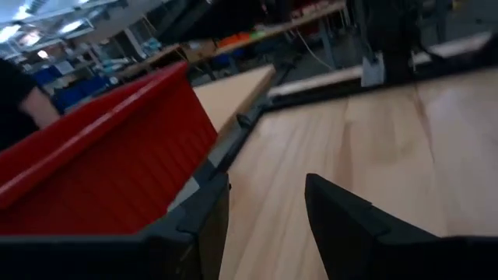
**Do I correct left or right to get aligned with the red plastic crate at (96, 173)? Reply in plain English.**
With respect to the fingers, the red plastic crate is located on the left.

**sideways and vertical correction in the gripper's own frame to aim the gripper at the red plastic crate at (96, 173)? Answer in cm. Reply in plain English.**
The alignment correction needed for the red plastic crate at (96, 173) in the gripper frame is 23.6 cm left and 11.2 cm down.

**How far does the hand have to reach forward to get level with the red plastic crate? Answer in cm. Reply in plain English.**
The approach-axis offset between the TCP and the red plastic crate is 22.9 cm.

